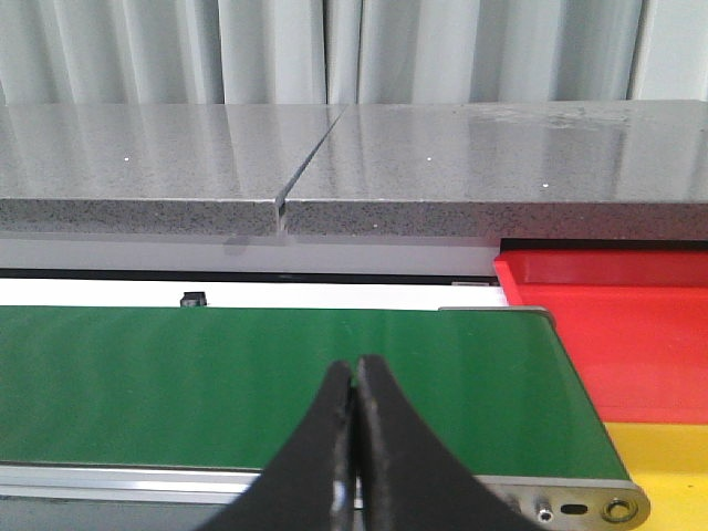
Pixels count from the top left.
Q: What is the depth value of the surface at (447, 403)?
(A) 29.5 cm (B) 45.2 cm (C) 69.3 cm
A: A
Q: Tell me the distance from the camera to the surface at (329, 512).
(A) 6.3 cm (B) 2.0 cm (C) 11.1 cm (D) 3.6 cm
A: A
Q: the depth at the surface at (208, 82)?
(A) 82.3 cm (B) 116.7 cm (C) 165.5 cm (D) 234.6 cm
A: B
